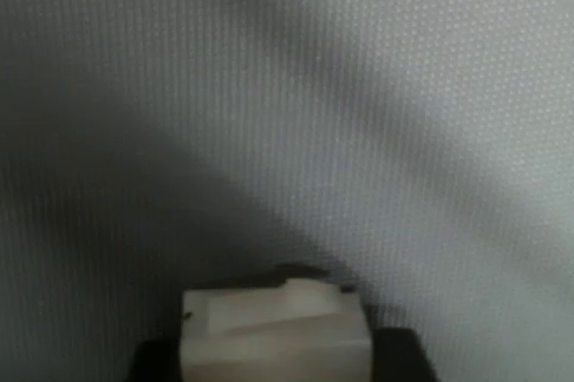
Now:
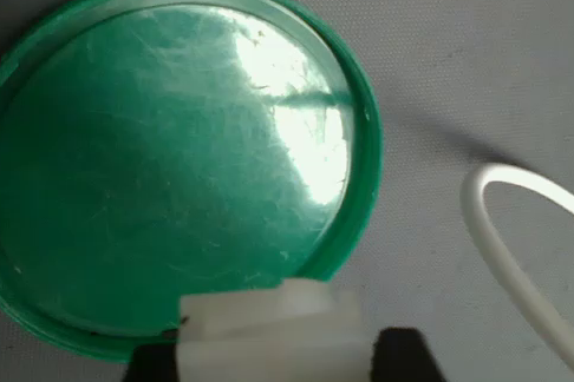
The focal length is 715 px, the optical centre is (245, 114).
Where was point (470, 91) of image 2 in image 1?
out of view
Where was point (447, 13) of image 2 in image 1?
out of view
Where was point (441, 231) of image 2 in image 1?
out of view
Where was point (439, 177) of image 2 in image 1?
out of view
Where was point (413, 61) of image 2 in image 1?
out of view
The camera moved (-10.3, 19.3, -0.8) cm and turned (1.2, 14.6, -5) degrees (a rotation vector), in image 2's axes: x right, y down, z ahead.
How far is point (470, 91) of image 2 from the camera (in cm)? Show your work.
Match in image 1: out of view, so can't triangulate
Depth by eye ~ 17.8 cm
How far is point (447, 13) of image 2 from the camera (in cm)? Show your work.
Match in image 1: out of view, so can't triangulate
Depth by eye ~ 16.8 cm
